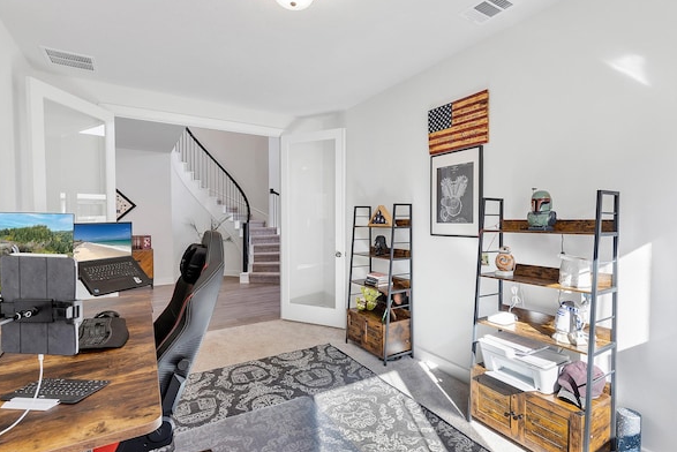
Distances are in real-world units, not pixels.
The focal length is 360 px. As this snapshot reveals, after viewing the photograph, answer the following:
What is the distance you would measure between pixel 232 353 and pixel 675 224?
319 centimetres

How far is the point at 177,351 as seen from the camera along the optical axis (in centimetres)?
128

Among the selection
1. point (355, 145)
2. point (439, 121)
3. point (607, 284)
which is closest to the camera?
point (607, 284)

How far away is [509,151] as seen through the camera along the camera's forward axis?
230cm

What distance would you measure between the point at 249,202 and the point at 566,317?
738 cm

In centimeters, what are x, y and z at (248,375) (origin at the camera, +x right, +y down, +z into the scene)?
(-69, 115, 277)

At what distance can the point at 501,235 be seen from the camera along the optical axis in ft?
7.67

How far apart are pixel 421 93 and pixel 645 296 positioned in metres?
2.08

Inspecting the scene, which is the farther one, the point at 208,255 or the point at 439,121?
the point at 439,121

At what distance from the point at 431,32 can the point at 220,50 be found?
4.83 ft

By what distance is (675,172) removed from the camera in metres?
1.58

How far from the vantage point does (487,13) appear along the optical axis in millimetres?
2116

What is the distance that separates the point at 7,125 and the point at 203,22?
146cm

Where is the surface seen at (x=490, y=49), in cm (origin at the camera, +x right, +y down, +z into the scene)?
(102, -118, 239)

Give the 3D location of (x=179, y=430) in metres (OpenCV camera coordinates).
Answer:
(-0.91, 1.17, 2.07)

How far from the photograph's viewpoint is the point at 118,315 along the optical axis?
5.59 ft

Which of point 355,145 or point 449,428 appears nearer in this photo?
point 449,428

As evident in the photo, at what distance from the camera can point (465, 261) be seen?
2.64 metres

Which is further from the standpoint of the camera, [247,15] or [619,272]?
[247,15]

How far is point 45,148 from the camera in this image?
2.71 metres

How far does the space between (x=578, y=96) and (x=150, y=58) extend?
289 cm

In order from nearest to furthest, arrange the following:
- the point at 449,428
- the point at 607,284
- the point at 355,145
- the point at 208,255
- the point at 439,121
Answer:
the point at 208,255 → the point at 607,284 → the point at 449,428 → the point at 439,121 → the point at 355,145

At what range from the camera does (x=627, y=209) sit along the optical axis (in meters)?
1.74
